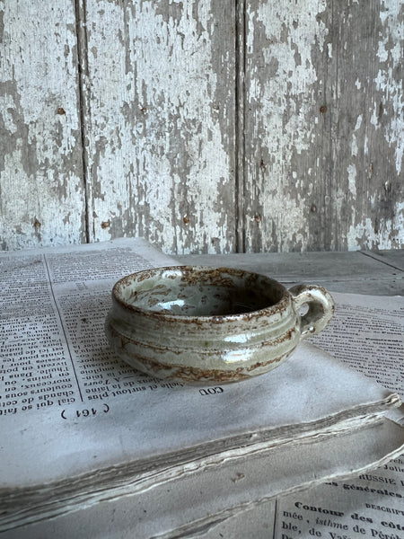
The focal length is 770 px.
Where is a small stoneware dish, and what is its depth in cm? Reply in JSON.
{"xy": [211, 322], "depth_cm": 28.9}
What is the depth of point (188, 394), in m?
0.305
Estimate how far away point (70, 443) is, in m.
0.273
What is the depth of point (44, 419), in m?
0.287
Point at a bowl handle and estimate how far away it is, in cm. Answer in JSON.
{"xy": [315, 307], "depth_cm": 33.3}
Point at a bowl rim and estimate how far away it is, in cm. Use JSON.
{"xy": [202, 317], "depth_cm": 29.0}
